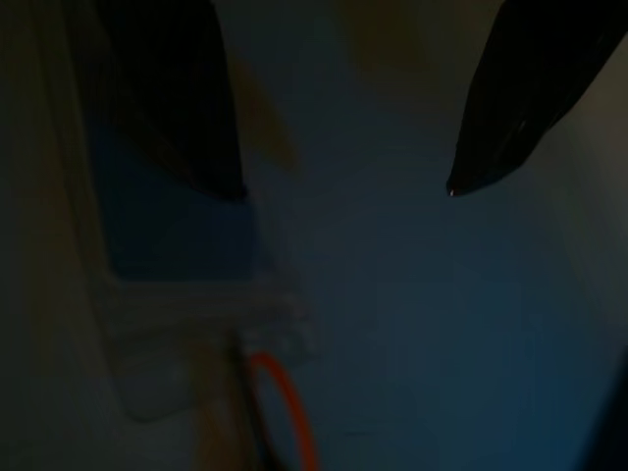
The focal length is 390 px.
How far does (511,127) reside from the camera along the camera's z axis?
7.9 cm

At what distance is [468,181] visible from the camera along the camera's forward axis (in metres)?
0.099

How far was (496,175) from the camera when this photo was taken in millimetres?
92
